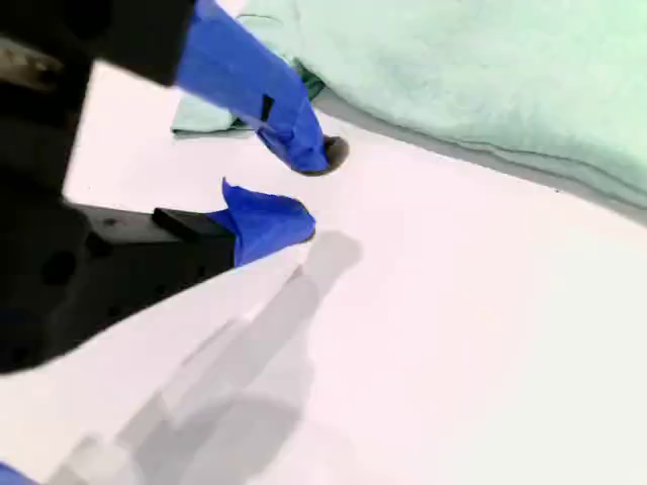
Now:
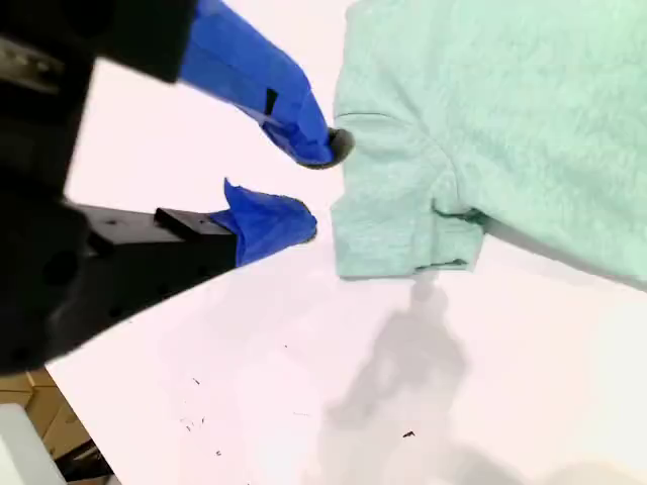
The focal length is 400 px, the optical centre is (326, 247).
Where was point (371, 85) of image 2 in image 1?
out of view
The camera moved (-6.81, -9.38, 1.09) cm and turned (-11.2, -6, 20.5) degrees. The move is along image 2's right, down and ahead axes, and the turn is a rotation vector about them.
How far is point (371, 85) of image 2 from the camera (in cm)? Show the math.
Same point in image 1: out of view, so can't triangulate
Estimated depth ≈ 15.3 cm
